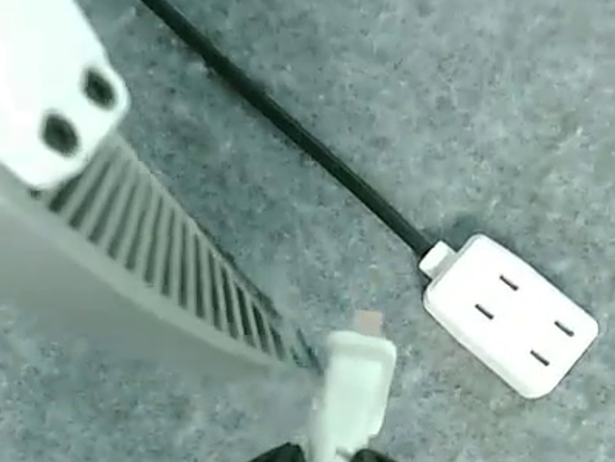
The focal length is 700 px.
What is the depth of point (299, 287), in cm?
22.8
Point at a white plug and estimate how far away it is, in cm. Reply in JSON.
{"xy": [490, 299], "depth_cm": 21.6}
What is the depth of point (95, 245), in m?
0.108
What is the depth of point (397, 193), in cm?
23.3
